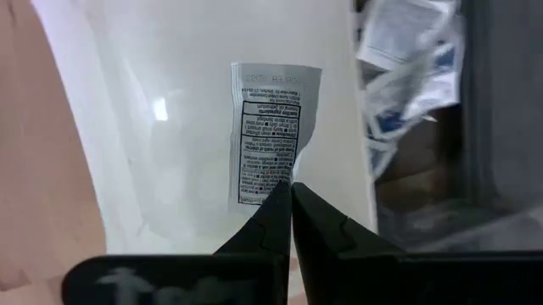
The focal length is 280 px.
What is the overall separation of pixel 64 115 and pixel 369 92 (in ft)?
0.671

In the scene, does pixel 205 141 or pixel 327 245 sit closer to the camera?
pixel 327 245

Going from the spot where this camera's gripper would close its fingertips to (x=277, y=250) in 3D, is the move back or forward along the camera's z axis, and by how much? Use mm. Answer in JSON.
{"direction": "back", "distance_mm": 50}

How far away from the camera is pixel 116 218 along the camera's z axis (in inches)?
8.12

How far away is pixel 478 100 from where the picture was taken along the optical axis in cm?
21.1

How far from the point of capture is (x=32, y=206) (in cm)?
19.2

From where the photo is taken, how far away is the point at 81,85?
18.0 cm

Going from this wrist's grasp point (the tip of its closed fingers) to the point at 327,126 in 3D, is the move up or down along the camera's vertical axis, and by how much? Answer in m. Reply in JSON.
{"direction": "up", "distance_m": 0.037}

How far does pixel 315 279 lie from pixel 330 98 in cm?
13.3

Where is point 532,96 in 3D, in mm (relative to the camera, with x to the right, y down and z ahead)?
(177, -38, 183)

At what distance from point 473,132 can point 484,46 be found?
66 millimetres

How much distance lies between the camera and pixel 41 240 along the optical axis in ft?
0.653

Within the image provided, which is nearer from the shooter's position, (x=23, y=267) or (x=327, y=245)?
(x=327, y=245)

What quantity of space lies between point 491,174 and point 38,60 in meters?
0.334

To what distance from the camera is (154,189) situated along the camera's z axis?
0.203 meters

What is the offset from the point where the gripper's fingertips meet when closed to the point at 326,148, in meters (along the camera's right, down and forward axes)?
(0.030, -0.022, 0.089)

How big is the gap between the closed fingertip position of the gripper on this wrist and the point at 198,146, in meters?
0.116

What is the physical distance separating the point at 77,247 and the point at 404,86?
26.6 centimetres

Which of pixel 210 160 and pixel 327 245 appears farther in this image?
pixel 210 160

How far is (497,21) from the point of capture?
18.8cm

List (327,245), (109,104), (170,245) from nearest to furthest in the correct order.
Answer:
(327,245), (109,104), (170,245)

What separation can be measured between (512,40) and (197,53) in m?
0.215

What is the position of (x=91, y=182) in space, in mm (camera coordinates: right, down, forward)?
(-130, 21, 198)

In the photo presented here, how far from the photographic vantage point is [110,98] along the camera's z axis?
0.185 meters

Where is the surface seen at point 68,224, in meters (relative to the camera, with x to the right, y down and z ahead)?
(-0.149, 0.052, 0.201)

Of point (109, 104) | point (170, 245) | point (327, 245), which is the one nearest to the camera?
point (327, 245)

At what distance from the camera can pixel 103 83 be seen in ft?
0.601
